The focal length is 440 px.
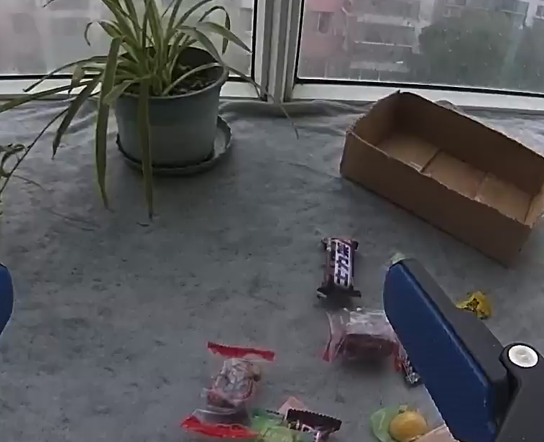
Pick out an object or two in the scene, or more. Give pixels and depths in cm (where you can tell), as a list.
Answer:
- empty cardboard box [449, 175]
- yellow candy [476, 304]
- potted spider plant [169, 103]: 44.8 cm

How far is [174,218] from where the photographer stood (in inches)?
18.76

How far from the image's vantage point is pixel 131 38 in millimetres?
427

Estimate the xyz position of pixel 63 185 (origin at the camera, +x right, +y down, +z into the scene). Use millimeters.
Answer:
(-250, -37, 492)

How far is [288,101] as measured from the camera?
0.66m

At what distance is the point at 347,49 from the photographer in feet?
2.17

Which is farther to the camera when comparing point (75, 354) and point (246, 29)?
point (246, 29)

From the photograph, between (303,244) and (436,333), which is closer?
(436,333)

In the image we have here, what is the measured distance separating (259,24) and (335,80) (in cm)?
16.9

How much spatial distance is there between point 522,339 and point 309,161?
0.35 meters

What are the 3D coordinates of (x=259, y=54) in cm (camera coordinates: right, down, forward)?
(-1.6, -24.6, 62.4)

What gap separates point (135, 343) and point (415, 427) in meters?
0.24

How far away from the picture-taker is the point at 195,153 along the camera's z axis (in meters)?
0.52

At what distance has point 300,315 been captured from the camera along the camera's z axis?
0.40 meters

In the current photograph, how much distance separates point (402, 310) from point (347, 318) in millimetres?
267

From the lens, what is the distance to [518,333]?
0.40 meters

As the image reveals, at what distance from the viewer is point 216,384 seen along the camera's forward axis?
320 mm

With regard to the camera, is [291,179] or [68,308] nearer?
[68,308]
